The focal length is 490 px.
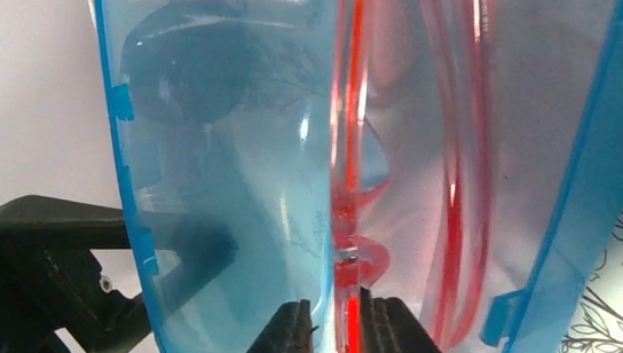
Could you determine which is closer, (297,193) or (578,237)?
(578,237)

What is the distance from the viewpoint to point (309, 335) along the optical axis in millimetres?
87

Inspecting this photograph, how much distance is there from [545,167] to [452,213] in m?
0.028

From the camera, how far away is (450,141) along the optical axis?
0.382 ft

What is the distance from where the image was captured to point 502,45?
0.324 feet

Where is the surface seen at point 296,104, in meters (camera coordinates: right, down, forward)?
(-0.005, -0.024, 0.164)

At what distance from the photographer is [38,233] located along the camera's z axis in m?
0.159

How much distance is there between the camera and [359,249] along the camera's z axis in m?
0.149

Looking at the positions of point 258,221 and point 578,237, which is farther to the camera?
point 258,221

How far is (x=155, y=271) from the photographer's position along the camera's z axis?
0.481 ft

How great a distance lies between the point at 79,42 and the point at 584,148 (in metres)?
0.577

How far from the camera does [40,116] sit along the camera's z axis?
1.814 ft

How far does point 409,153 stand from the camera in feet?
0.419

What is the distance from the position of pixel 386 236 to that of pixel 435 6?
0.211 ft

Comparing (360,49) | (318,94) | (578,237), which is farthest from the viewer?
(318,94)

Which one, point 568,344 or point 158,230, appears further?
point 158,230

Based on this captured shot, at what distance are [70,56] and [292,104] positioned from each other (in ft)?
1.584

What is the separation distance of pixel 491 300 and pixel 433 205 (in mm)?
27

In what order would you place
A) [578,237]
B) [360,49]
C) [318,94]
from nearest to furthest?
[578,237], [360,49], [318,94]

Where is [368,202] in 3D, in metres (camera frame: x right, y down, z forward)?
(0.017, 0.007, 0.144)

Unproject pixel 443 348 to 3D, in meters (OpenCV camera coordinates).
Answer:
(0.036, 0.047, 0.134)

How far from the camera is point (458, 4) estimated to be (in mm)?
104

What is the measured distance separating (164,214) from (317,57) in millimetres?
67
